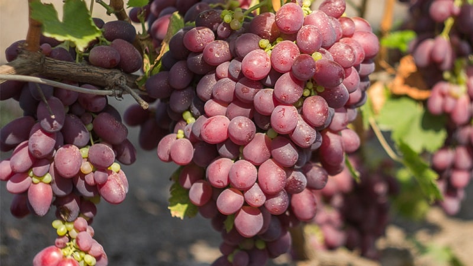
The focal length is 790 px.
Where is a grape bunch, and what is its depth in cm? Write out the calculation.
Location: (353, 209)
Edge pixels: (329, 248), (385, 162)
Span in pixels = sqrt((385 - 329)^2 + (248 - 162)^2) = 103 px
Real span: about 14.6 cm
Distance from the camera = focal length * real span / span in pixels = 790 * 14.6 / 103 = 112.0 cm
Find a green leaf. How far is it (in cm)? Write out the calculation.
Location: (412, 124)
Edge pixels: (382, 107), (443, 142)
Span in pixels = sqrt((443 - 382)^2 + (142 - 107)^2) = 70 px
Real span: about 9.0 cm
Distance from the camera = focal length * real span / span in pixels = 790 * 9.0 / 70 = 101.6 cm
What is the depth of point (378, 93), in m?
1.04
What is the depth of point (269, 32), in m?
0.69
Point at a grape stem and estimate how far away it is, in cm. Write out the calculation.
Location: (383, 140)
Edge pixels: (368, 118), (398, 162)
Span in pixels = sqrt((398 - 368)^2 + (162 - 118)^2) = 53 px
Real span: about 6.1 cm
Distance from the camera = focal length * real span / span in pixels = 790 * 6.1 / 53 = 90.9 cm
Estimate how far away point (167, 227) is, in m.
1.26
